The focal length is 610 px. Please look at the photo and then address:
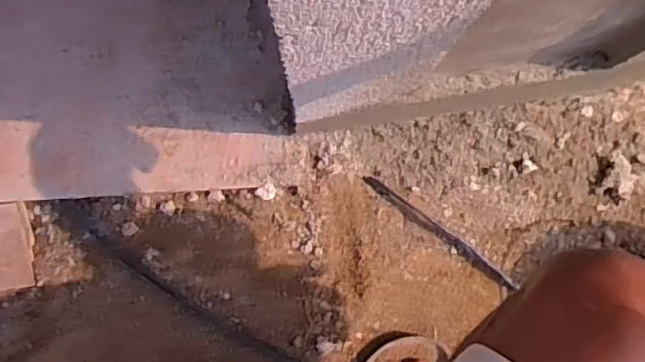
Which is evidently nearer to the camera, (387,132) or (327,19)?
(327,19)

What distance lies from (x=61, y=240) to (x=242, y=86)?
26.2cm

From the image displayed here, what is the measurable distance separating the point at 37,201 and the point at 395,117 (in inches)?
15.82

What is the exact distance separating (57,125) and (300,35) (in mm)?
470

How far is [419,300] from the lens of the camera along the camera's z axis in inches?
25.75

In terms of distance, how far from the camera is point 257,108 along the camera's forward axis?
24.80 inches

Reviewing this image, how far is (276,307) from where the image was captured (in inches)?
25.35

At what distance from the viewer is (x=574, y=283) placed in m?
0.33

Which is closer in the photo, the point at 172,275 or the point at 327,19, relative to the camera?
the point at 327,19

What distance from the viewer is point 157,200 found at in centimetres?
64.4

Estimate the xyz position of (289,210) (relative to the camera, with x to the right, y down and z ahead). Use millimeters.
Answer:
(-36, 32, 652)

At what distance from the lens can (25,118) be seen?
2.083ft

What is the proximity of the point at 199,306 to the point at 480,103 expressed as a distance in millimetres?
367

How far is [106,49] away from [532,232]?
50.3cm

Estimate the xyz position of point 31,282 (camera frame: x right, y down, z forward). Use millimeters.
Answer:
(-325, 114, 666)

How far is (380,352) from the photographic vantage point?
640 millimetres

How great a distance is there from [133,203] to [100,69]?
147 millimetres

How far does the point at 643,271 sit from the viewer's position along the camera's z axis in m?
0.32

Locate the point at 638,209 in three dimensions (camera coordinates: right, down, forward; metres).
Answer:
(0.347, 0.031, 0.691)

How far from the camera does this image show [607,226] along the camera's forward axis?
0.69 meters

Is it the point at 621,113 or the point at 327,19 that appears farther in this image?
the point at 621,113
